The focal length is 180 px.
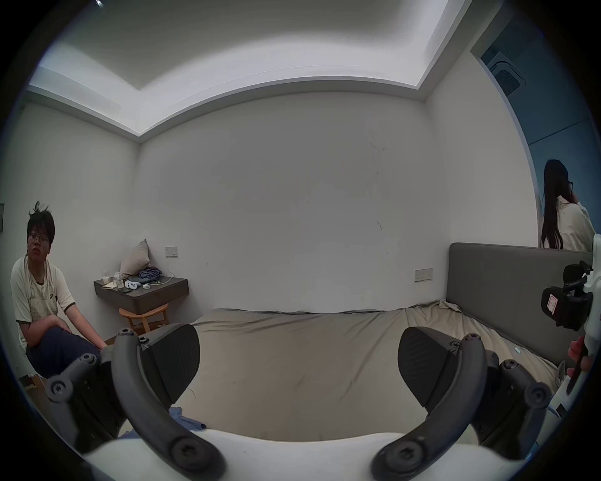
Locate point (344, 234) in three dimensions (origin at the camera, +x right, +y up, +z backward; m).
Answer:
(0.312, 0.049, -1.237)

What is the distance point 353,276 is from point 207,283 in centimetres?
120.2

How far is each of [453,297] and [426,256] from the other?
0.42 meters

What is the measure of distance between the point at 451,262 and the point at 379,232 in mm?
691

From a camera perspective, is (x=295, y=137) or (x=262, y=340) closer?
(x=262, y=340)

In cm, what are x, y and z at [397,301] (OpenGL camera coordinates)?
(75.6, -46.8, -121.2)

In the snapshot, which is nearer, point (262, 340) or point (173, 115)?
point (262, 340)

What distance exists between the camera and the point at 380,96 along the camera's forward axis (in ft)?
3.76

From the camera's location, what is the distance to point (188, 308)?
1.41 m

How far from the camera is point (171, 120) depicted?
122.9cm

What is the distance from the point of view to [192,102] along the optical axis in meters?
1.18

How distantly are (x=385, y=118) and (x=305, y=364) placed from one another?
5.958 feet

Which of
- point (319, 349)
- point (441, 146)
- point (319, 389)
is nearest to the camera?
point (319, 389)

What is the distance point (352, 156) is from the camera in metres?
1.21

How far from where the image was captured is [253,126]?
126.9 cm

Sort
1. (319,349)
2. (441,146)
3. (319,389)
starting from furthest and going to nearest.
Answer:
(441,146)
(319,349)
(319,389)

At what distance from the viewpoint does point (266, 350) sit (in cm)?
81.3

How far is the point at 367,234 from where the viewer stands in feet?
4.00

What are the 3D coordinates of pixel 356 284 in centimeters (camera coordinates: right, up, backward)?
(40.8, -32.0, -124.2)

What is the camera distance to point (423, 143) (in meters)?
1.13

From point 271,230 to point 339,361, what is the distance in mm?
963

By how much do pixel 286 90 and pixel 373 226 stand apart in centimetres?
136.6

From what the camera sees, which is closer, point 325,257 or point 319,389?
point 319,389
